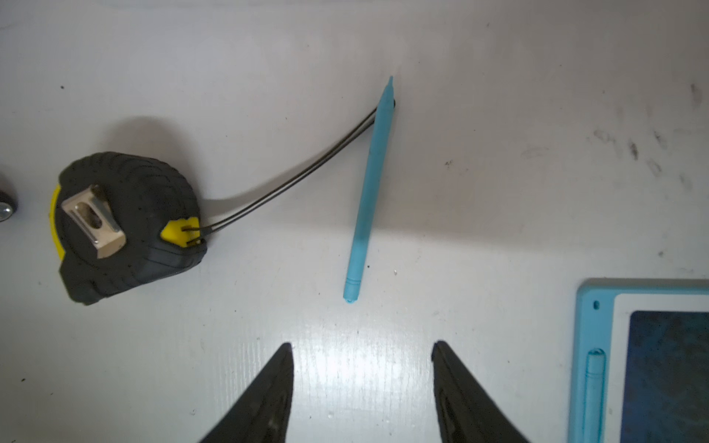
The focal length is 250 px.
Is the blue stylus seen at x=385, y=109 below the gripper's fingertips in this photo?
No
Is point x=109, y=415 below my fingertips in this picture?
Yes
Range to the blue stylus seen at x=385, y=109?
Approximately 14 centimeters
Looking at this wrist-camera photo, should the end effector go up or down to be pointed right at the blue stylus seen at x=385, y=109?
Up
